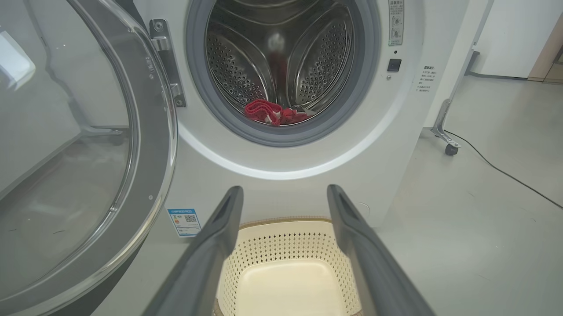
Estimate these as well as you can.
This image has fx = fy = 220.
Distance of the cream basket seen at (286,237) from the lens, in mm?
Depth: 476 mm.
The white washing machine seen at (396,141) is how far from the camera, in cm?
About 42.4 cm.
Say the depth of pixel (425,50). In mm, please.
332 mm.
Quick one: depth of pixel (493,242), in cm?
58.2 cm, roughly.
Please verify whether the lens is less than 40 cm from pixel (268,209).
Nope
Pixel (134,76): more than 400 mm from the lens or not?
Nope
